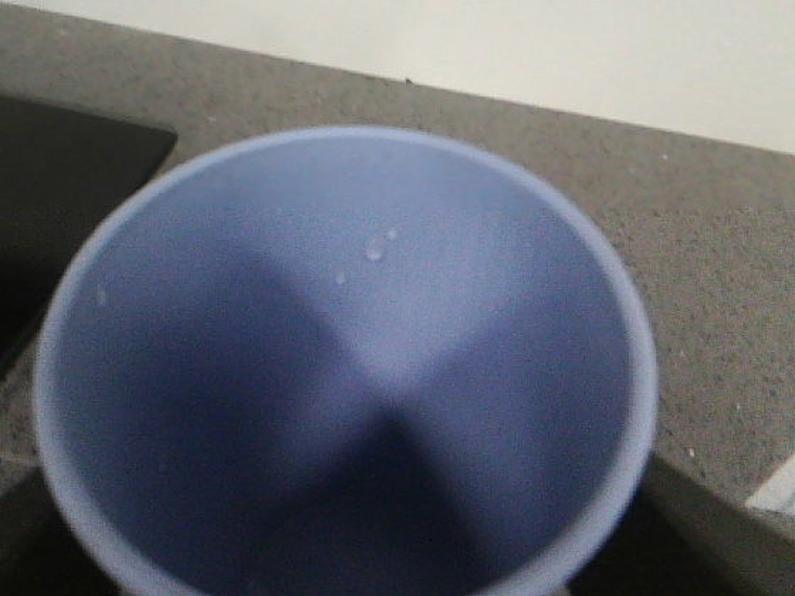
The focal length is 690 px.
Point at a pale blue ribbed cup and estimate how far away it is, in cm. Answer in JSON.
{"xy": [345, 376], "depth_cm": 16.4}
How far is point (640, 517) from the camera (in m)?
0.083
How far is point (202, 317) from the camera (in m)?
0.133
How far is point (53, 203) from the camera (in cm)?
29.2
